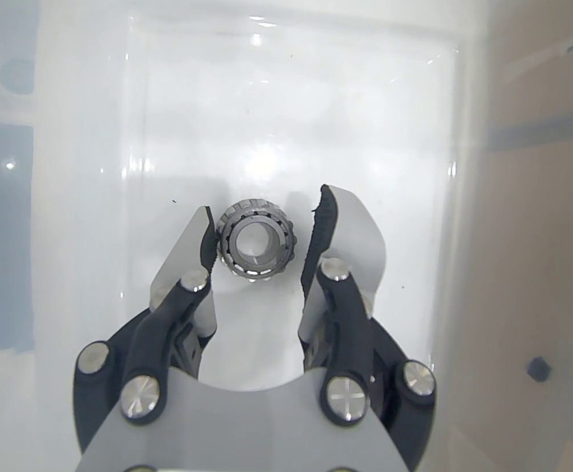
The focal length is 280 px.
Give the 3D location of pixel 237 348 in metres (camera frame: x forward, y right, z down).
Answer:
(0.145, -0.026, 0.058)

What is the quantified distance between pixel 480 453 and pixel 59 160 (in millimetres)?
244

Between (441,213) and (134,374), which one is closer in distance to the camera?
(134,374)

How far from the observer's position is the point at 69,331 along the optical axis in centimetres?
12.7

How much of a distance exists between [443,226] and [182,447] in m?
0.152

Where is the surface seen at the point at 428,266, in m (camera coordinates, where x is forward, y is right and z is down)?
(0.157, 0.076, 0.016)

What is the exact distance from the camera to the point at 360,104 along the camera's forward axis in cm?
13.5

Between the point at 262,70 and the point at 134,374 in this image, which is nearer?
the point at 134,374

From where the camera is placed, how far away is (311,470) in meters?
0.051

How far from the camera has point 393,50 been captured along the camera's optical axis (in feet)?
0.438

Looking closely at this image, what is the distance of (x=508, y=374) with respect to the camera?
0.417 ft

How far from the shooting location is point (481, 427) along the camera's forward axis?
0.456 ft

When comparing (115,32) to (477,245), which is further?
(477,245)

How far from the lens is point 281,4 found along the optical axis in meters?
0.120

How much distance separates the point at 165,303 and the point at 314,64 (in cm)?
12.5

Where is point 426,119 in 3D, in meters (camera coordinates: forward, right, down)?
(0.143, 0.073, -0.061)

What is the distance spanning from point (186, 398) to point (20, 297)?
124 mm

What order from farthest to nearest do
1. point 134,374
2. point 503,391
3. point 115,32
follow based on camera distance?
point 503,391 > point 115,32 > point 134,374

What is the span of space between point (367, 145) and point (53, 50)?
15.7 cm

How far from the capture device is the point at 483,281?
0.140 meters

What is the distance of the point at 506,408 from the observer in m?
0.127

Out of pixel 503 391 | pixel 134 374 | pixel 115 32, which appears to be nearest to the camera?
pixel 134 374

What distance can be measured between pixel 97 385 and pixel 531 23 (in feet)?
0.660
